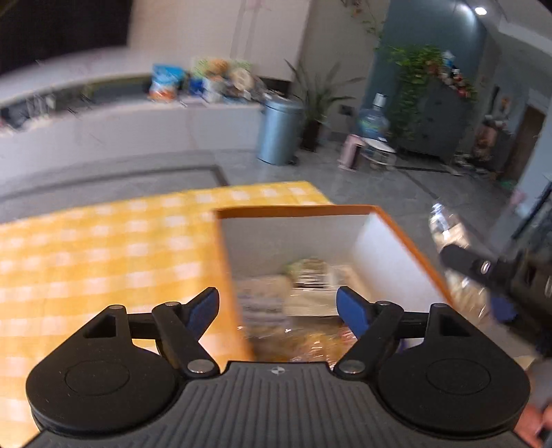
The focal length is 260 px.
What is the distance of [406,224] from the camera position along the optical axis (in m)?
1.32

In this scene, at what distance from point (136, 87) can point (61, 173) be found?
0.70 meters

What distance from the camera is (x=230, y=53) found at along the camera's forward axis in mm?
1380

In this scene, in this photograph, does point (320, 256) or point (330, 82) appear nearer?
point (320, 256)

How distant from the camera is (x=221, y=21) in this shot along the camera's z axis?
1.20m

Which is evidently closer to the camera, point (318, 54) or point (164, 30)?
point (164, 30)

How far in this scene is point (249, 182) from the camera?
4.339ft

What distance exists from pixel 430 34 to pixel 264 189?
2.79 metres

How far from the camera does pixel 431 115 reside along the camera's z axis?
2.11 metres

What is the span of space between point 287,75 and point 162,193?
125.4 cm

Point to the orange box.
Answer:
(405, 240)

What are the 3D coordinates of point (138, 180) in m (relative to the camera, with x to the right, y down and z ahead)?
(-0.710, -0.254, 1.168)

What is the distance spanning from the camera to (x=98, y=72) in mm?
1065

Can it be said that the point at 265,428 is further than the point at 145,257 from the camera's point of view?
No

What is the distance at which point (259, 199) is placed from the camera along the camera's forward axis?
0.46m

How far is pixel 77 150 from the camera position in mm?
1098

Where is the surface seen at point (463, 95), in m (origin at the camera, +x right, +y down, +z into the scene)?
(2.172, -1.576, 2.108)

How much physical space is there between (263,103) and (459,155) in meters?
3.15
